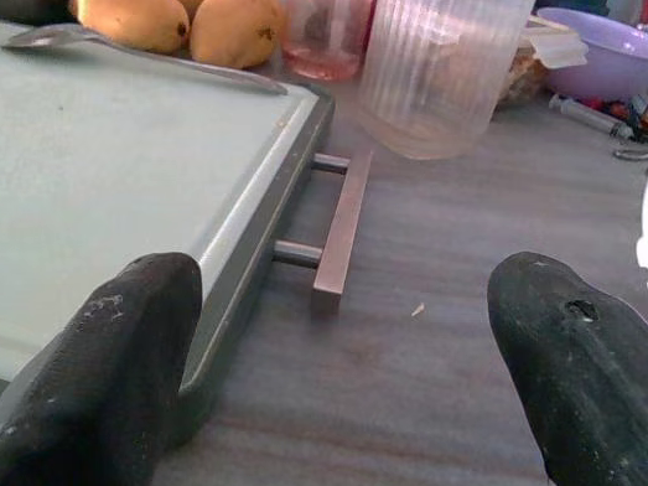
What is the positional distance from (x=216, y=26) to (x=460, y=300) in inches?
10.69

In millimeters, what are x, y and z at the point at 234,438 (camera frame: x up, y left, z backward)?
(-55, 25, -141)

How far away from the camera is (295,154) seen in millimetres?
249

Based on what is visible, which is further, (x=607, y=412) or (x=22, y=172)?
(x=22, y=172)

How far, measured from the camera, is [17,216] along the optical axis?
6.79 inches

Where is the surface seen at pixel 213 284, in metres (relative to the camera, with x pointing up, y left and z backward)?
(-0.013, 0.035, -0.161)

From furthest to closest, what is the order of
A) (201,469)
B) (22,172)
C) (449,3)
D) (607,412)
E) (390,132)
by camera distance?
(390,132) → (449,3) → (22,172) → (201,469) → (607,412)

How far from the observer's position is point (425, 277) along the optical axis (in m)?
0.218

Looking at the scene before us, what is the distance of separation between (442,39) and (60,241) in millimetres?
225

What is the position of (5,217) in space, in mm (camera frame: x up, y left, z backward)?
(9, 109, -171)

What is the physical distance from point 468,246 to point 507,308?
0.158 m

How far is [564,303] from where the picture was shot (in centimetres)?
7.7

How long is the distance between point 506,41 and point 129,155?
22.2 centimetres

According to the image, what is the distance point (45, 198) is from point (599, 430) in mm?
187

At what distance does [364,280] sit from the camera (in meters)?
0.208

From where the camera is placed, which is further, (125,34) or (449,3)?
(125,34)

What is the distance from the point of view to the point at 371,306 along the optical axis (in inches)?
7.72

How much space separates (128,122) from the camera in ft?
0.817

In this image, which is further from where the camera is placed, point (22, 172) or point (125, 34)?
point (125, 34)

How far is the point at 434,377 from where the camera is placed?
0.564 ft

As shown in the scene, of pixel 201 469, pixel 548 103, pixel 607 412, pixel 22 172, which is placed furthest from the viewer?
pixel 548 103

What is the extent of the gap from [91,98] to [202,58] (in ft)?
0.384

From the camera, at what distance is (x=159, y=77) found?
1.001 ft
